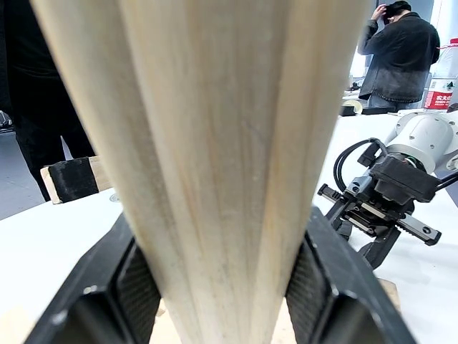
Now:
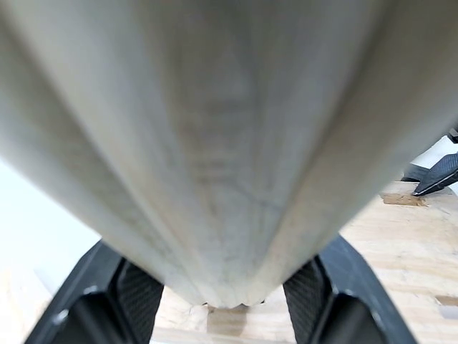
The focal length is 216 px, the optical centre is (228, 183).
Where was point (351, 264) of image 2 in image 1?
on the gripper
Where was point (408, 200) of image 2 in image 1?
hidden
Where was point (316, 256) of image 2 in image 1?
on the gripper
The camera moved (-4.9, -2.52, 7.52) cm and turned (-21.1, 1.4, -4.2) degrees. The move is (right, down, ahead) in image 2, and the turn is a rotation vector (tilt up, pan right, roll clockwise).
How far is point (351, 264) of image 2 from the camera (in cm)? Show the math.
In image 1: it moves with the camera, so can't triangulate
Depth ≈ 5.8 cm
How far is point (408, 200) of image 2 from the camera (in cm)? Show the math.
In image 1: hidden, so can't triangulate
Depth ≈ 22.3 cm
